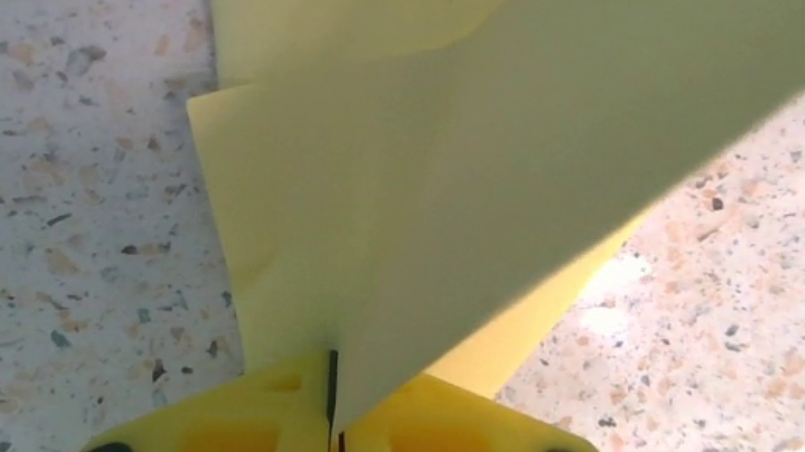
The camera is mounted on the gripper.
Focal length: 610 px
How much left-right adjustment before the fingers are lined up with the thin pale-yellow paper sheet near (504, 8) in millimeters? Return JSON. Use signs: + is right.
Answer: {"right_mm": 25}
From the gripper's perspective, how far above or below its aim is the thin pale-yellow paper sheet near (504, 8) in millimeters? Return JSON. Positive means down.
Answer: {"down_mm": -51}
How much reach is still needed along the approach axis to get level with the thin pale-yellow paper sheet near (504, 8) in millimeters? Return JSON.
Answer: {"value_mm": 26}
